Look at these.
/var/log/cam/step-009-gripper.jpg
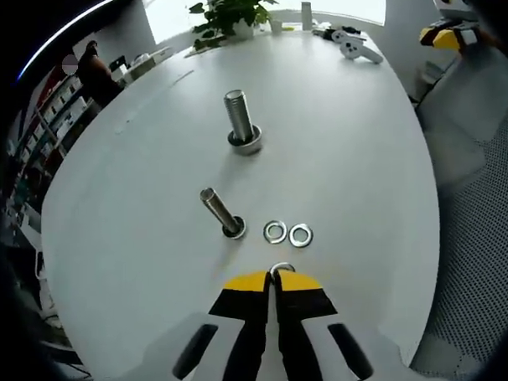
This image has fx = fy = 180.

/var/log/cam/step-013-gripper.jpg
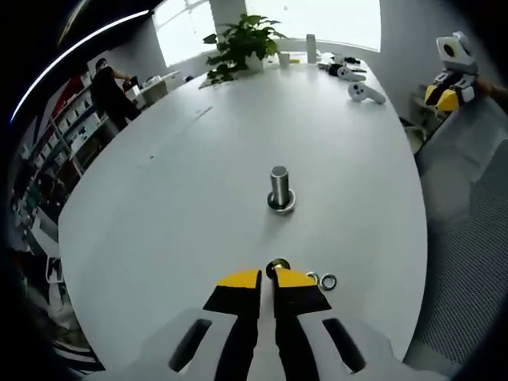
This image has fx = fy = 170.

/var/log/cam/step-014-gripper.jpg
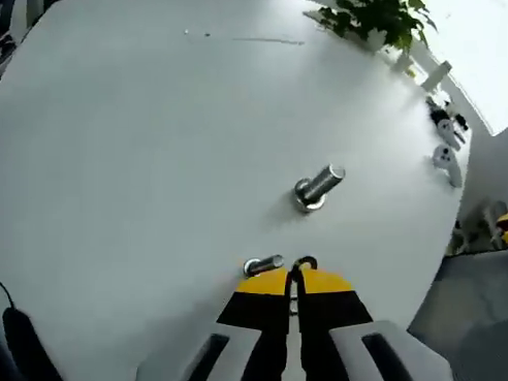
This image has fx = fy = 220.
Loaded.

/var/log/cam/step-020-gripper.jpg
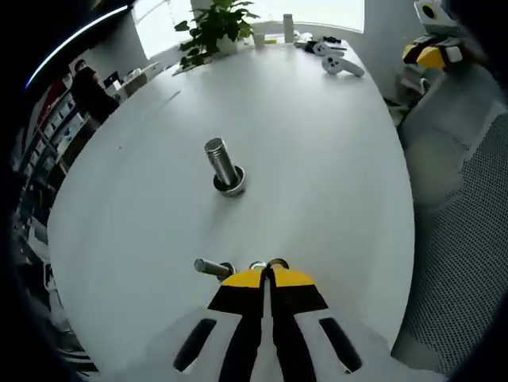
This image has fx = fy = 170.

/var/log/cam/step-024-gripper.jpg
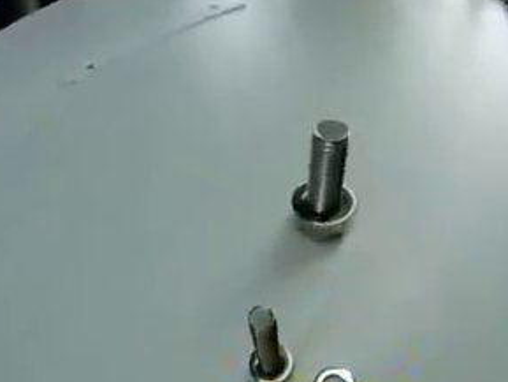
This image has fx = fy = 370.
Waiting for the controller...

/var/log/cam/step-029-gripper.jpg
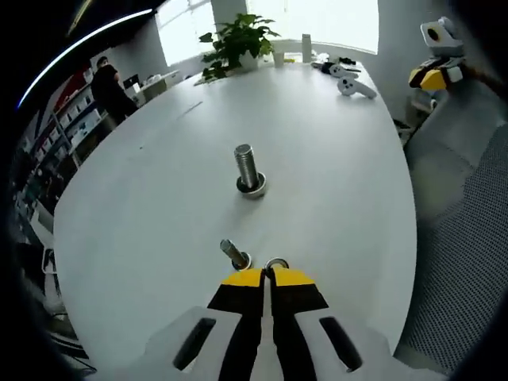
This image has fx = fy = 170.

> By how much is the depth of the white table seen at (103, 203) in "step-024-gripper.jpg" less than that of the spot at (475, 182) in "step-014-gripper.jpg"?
1128 millimetres
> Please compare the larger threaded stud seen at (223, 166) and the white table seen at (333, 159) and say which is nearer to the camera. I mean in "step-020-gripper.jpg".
The larger threaded stud
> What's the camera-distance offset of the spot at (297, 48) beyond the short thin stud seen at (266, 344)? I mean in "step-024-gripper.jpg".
About 279 millimetres
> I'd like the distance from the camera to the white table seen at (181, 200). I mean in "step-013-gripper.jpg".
About 271 millimetres
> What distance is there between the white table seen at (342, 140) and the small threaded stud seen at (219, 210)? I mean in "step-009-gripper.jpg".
About 159 millimetres
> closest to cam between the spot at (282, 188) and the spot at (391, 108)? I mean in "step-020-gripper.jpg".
The spot at (282, 188)
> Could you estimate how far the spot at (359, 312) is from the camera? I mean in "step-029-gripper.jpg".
About 115 millimetres
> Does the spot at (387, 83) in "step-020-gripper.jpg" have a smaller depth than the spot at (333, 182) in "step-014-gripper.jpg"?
No
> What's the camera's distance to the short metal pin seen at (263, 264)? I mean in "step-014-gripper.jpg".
About 159 millimetres
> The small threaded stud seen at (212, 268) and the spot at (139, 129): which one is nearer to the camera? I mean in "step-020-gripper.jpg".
The small threaded stud seen at (212, 268)
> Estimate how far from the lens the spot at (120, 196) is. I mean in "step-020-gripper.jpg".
About 220 millimetres
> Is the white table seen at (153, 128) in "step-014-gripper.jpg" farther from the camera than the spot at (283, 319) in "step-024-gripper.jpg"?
Yes
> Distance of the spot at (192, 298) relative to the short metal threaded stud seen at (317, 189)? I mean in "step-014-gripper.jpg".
About 154 millimetres
